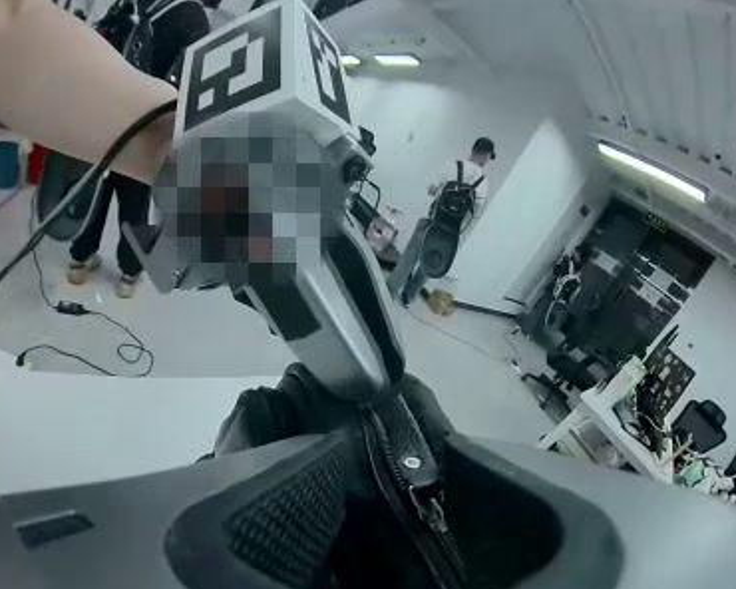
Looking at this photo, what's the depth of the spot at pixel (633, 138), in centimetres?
223

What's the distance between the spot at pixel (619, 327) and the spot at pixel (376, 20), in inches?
215

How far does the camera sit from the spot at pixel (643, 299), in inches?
128

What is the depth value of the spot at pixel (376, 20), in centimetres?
315

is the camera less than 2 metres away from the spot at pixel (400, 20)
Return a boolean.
False

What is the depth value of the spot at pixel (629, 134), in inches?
89

